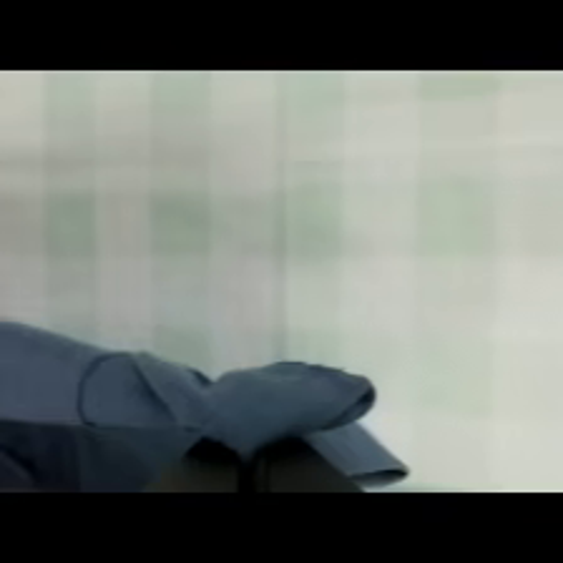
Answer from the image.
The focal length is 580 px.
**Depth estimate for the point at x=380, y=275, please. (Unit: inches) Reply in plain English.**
From the viewpoint of this photo, the point at x=380, y=275 is 12.8 inches away.

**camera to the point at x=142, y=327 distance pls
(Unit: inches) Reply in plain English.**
From the lens, the point at x=142, y=327 is about 14.8 inches away.

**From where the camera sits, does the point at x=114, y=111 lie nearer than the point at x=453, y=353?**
No.

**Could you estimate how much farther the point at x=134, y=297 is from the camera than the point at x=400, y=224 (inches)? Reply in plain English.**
The depth offset of the point at x=134, y=297 relative to the point at x=400, y=224 is 2.2 inches.

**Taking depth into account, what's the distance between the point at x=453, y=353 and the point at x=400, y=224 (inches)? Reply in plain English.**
The segment joining the point at x=453, y=353 and the point at x=400, y=224 has a length of 3.0 inches.

